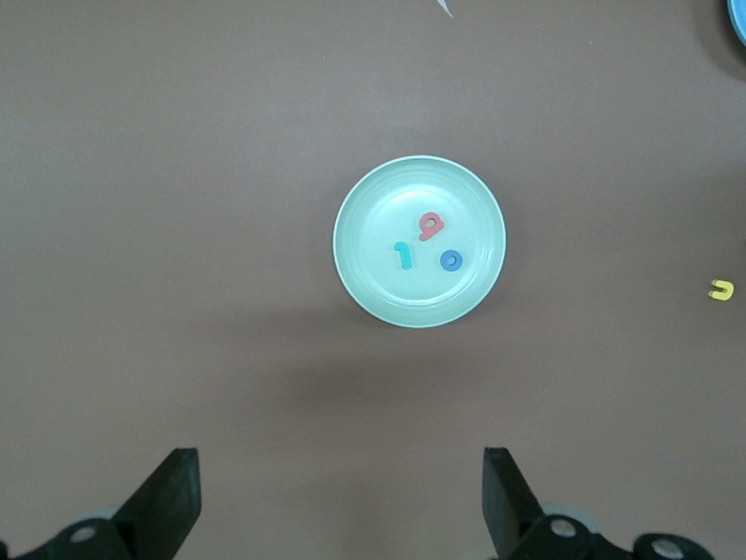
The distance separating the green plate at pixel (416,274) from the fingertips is 41.8 centimetres.
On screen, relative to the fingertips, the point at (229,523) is lower.
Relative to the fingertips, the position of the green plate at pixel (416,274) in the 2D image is higher.
